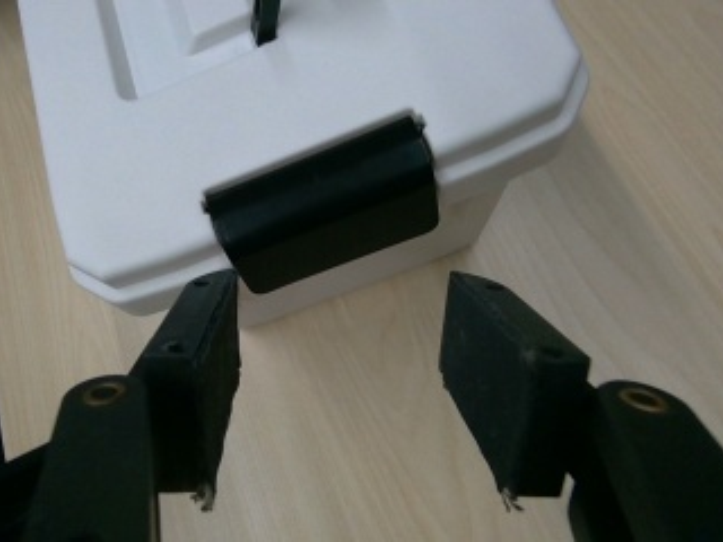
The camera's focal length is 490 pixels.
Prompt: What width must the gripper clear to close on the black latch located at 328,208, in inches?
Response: About 1.4 in across.

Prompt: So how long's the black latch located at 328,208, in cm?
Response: I make the black latch located at 328,208 about 6.6 cm.

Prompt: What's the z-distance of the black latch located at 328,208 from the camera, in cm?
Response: Roughly 14.7 cm from the viewpoint.

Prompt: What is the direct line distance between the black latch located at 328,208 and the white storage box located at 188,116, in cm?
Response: About 5.8 cm, straight-line.

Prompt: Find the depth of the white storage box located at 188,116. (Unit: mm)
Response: Roughly 162 mm from the viewpoint.

